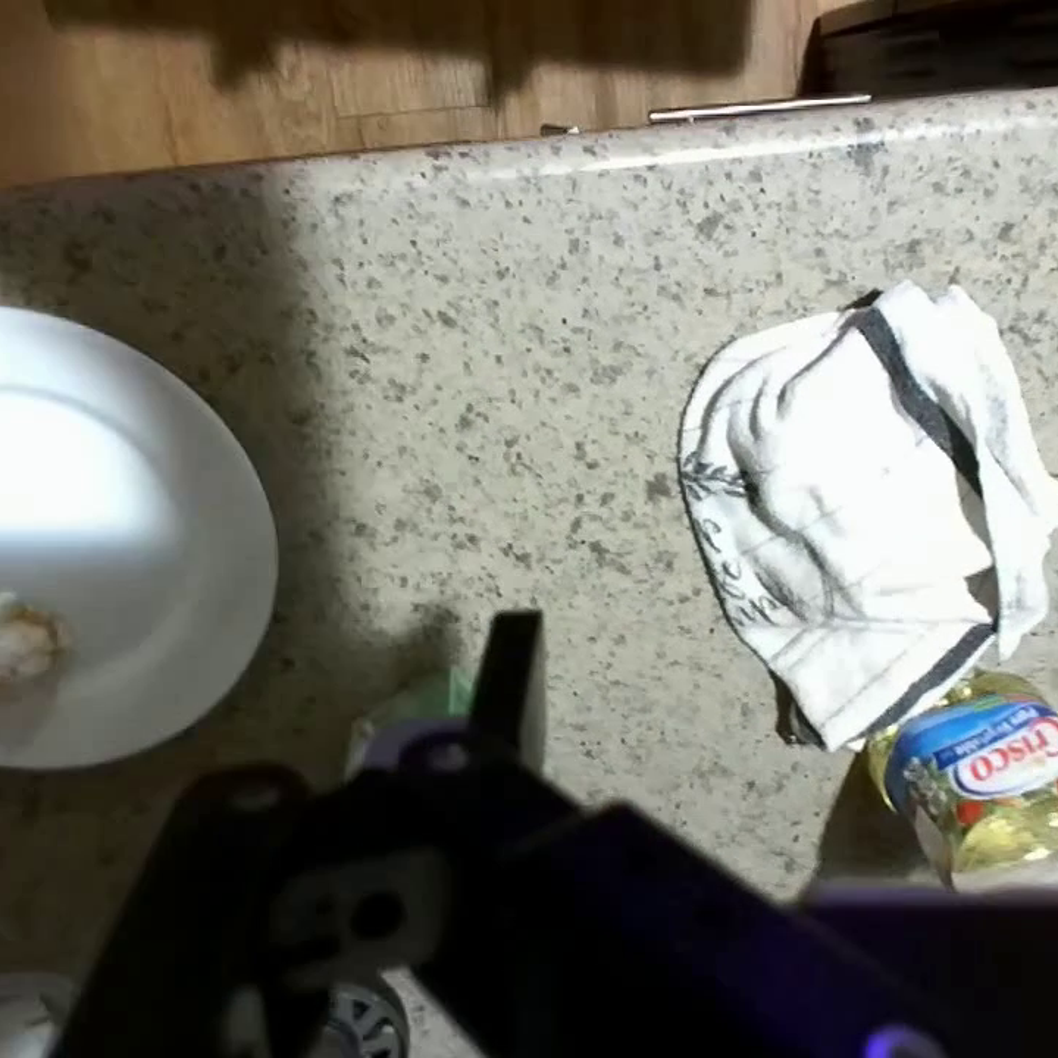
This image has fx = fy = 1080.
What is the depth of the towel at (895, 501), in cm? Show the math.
True span: about 16.7 cm
Edges: (711, 576), (1035, 445)
Span in the image = sqrt((1035 - 711)^2 + (576 - 445)^2) = 349 px
Depth = focal length * true span / span in the image = 1080 * 16.7 / 349 = 51.7 cm
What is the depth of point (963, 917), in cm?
9.4
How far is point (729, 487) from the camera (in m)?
0.524
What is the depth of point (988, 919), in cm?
9.4
